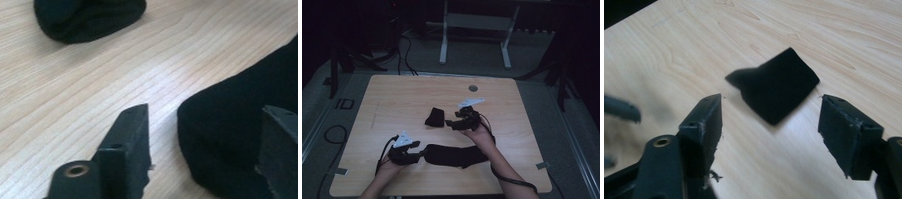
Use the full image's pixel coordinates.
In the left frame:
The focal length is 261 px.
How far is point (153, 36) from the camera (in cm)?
20.6
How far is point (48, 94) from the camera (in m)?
0.160
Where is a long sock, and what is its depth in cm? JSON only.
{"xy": [287, 94], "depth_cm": 18.7}
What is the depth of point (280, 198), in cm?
8.7
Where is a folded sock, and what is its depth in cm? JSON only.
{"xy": [83, 1], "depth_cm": 16.8}
